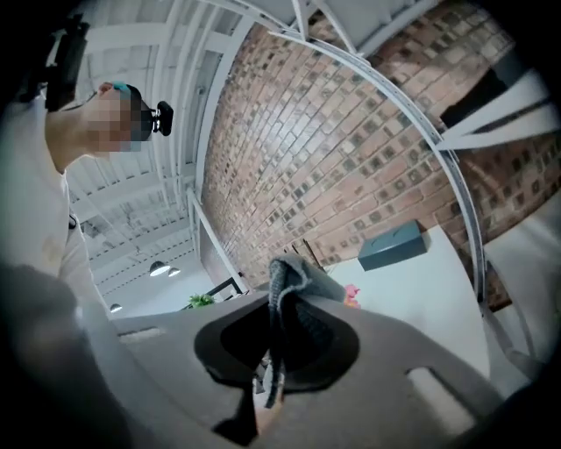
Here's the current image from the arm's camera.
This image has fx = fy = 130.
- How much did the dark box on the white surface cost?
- Can't tell from the photo.
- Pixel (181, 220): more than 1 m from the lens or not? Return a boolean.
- True
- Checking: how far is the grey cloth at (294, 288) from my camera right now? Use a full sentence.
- The distance from the camera to the grey cloth at (294, 288) is 0.091 m.
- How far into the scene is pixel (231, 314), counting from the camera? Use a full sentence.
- From the look of it, pixel (231, 314) is 0.064 m from the camera.
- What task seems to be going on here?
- Picking up or handling a cloth.
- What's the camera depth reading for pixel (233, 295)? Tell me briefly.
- The camera sees pixel (233, 295) at a depth of 1.482 m.
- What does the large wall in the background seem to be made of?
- The wall seems to be made of bricks.
